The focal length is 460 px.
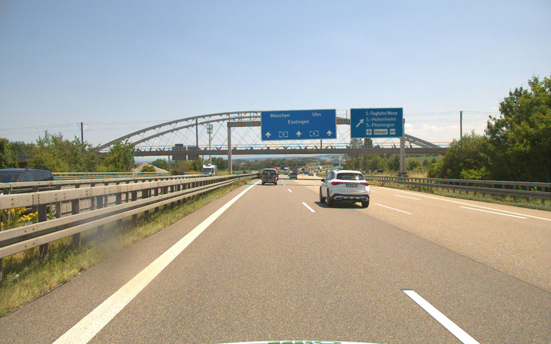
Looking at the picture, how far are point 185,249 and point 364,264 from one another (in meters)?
3.58

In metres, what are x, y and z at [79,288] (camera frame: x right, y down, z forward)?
(-2.65, 1.50, 6.12)

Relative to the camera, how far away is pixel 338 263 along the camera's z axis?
313 inches

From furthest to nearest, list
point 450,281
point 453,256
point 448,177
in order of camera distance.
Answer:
point 448,177
point 453,256
point 450,281

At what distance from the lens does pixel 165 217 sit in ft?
48.6

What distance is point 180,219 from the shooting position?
15036 millimetres

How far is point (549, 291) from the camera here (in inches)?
248

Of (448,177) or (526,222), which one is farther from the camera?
(448,177)

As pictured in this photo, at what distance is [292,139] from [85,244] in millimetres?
48030

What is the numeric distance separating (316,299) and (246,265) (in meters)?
2.27

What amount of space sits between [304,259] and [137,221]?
252 inches

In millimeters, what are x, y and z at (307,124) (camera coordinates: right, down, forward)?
(3375, -5280, 56884)

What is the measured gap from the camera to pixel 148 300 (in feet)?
18.3

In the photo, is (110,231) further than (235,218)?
No

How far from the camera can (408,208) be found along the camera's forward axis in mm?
20980

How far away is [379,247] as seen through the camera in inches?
387

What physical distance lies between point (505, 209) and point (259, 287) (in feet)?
60.9

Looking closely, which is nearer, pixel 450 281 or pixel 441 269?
pixel 450 281

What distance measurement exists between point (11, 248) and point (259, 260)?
3.88 meters

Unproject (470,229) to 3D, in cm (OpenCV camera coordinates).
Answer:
(547, 165, 1328)

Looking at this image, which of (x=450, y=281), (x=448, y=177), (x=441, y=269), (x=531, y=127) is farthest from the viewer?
(x=448, y=177)

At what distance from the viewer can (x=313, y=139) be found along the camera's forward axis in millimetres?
56877

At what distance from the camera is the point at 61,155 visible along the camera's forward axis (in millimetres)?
62196
